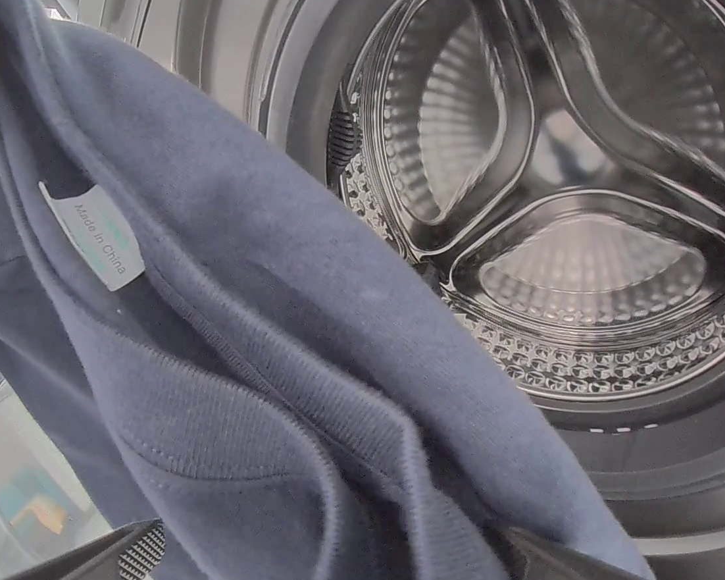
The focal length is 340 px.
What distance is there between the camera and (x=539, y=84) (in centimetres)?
31.8

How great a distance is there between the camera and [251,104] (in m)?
0.184

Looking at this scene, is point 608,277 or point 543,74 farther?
point 608,277

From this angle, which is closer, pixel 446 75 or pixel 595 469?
pixel 595 469

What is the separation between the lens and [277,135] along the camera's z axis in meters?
0.180

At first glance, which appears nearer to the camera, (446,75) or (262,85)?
(262,85)

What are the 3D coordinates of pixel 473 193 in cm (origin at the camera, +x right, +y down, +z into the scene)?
(14.2, -12.4, 43.4)

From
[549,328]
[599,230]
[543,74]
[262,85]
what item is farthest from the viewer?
[549,328]

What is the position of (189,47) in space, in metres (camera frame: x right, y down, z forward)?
(-0.097, -0.152, 0.172)

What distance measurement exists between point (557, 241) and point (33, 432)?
0.598 meters

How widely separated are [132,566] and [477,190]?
46.6cm

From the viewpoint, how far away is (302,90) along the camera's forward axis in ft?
0.540

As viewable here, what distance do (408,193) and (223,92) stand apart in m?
0.346

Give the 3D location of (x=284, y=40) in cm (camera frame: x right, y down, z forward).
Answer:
(-3.3, -12.3, 14.7)

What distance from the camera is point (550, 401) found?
25.0 cm

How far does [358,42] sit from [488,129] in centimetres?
25.9

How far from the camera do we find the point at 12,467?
18.6 cm

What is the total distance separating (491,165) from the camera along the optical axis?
1.303ft

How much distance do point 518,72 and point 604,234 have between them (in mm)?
202

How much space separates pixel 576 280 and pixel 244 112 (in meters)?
0.418

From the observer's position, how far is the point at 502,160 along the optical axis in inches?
15.12

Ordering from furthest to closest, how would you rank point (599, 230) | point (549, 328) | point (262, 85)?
point (549, 328)
point (599, 230)
point (262, 85)

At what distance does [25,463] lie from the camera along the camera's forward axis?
19.2cm
